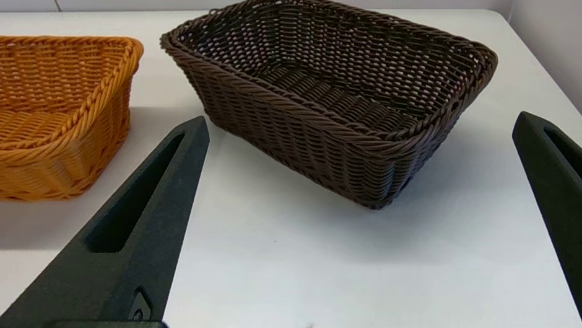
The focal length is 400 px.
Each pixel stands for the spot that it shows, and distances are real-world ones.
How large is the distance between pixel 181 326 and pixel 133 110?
29.6 cm

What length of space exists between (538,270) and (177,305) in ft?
0.870

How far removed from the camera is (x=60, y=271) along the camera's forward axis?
76 mm

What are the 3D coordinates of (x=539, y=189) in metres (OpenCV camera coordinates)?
(0.067, 0.007, 0.103)

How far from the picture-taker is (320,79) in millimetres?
491

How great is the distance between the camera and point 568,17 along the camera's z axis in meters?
0.490

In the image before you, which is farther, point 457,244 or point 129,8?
point 129,8

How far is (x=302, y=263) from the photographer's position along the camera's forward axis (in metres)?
0.312

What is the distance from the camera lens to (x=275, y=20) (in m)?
0.495

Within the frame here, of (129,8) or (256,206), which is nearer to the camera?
(256,206)

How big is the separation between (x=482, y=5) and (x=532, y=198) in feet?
1.510

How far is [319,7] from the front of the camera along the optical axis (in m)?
0.458

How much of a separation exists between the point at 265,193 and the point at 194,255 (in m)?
0.083

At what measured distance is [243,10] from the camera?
0.464 metres

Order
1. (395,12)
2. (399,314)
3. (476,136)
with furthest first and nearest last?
1. (395,12)
2. (476,136)
3. (399,314)

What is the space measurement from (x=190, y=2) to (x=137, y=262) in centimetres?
71.8

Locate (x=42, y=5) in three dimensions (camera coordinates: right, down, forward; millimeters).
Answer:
(-451, -289, 749)

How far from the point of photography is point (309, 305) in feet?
0.935

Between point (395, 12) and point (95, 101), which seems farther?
point (395, 12)

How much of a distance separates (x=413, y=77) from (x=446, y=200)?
0.462 ft

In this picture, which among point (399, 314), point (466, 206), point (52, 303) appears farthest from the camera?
point (466, 206)

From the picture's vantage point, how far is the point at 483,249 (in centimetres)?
30.4

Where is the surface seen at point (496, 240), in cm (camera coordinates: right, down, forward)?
(16.4, 6.1, 30.9)
